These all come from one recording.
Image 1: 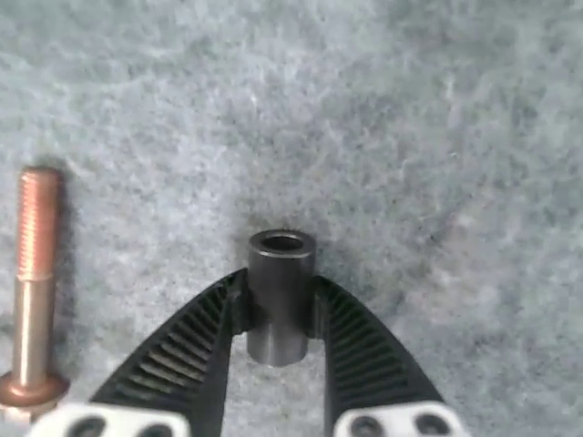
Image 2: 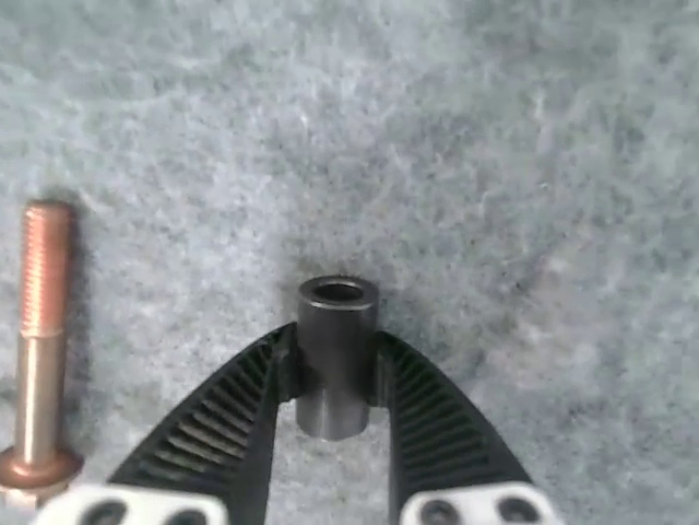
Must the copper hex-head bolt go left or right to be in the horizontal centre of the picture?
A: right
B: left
A
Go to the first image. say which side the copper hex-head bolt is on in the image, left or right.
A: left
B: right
A
